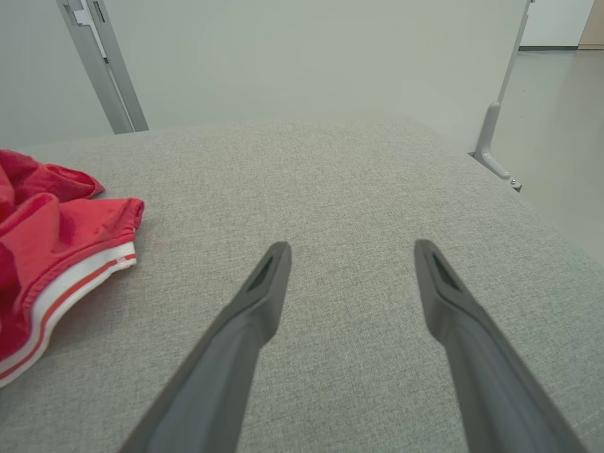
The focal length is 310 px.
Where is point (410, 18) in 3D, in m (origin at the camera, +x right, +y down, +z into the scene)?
(0.255, -0.493, 0.696)

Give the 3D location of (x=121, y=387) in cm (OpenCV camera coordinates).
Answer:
(-9.8, 8.8, 17.8)

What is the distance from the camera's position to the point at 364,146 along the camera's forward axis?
1.241 feet

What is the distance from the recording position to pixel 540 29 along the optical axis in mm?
2697

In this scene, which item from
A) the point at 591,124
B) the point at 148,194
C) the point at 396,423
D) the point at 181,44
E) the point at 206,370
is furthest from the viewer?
the point at 591,124

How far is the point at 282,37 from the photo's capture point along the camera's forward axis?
26.88 inches

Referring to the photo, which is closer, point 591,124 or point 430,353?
point 430,353

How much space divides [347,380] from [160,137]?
1.267ft

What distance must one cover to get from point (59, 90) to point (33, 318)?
70.2cm

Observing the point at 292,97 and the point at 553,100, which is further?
the point at 553,100

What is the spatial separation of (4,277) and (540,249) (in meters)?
0.36

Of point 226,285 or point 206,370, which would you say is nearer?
point 206,370

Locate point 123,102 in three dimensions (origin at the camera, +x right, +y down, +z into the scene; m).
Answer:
(-0.388, -0.272, 0.715)

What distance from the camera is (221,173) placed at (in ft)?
1.09

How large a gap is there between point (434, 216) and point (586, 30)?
425.1 centimetres

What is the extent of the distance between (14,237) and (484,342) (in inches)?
8.99

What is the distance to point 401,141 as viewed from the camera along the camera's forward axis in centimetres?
39.6

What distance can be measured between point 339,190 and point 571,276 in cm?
21.0

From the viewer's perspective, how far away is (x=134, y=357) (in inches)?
7.44

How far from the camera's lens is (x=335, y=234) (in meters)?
0.26

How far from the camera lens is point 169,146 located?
0.39 meters

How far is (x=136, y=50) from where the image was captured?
25.90 inches

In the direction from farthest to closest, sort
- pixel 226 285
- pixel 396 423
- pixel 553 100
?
pixel 553 100, pixel 226 285, pixel 396 423
